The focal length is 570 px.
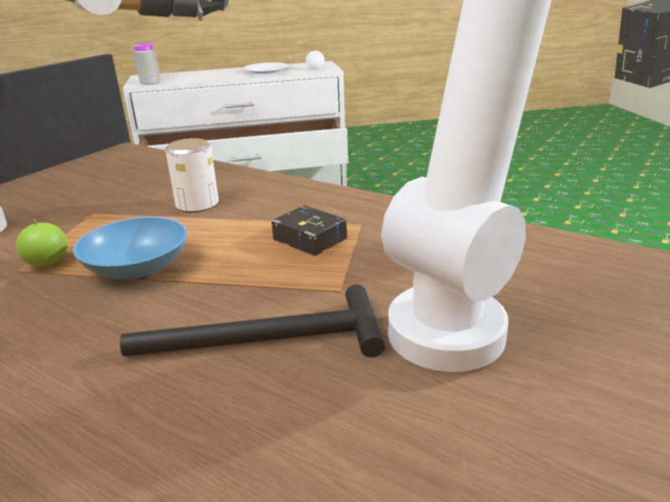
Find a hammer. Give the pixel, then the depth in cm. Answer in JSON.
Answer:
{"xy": [266, 330], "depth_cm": 63.4}

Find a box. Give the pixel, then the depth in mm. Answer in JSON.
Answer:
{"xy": [309, 230], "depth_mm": 817}

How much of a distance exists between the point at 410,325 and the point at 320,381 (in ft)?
0.365

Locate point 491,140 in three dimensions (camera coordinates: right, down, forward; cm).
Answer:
(14.0, -9.9, 51.5)

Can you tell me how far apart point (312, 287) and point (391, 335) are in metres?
0.158

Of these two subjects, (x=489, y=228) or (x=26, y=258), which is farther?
(x=26, y=258)

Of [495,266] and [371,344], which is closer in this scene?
[495,266]

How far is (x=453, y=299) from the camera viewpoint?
1.887ft

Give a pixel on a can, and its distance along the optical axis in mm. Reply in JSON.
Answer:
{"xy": [192, 175], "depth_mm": 944}

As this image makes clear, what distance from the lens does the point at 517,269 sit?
2.518ft

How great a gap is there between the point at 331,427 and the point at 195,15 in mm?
763

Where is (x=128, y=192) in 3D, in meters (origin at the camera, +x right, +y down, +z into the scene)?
(-0.386, -0.109, 1.072)

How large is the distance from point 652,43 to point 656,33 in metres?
0.013

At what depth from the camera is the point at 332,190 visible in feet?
3.427

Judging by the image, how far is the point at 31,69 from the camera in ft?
3.740

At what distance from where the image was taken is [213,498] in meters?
0.464

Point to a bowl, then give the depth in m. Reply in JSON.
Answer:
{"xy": [131, 247], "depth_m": 0.847}

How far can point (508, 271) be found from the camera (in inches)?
22.62

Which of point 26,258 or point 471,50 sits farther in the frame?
point 26,258

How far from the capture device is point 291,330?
637mm

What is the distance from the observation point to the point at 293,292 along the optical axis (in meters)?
0.739
